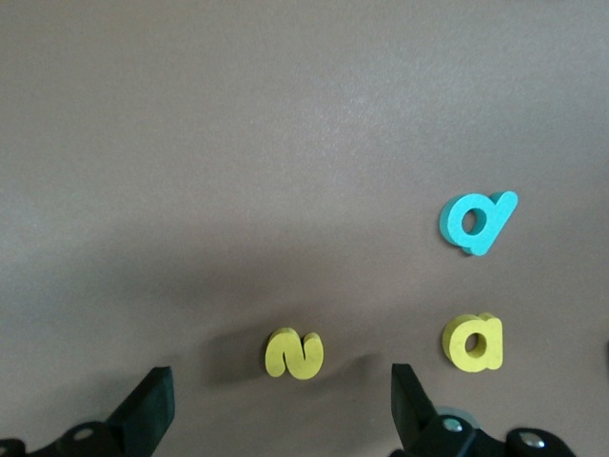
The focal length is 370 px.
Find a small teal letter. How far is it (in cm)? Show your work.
Location: (493, 211)
Edge pixels: (453, 198), (501, 229)
Size in pixels = √((501 - 453)² + (229 - 198)²) = 57 px
Actual size ≈ 2.5 cm
Depth = focal length × actual size / size in pixels = 370 × 2.5 / 57 = 16.2 cm
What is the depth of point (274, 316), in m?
0.163
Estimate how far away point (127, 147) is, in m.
0.152
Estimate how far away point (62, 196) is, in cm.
15.1
